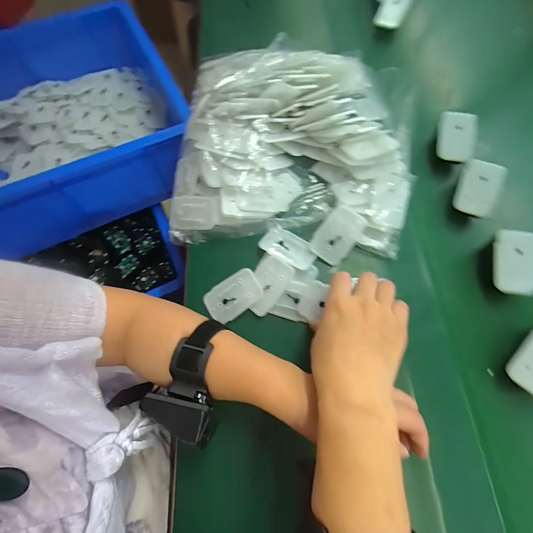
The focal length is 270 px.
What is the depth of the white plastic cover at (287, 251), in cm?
33.9
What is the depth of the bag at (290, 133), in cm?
35.1
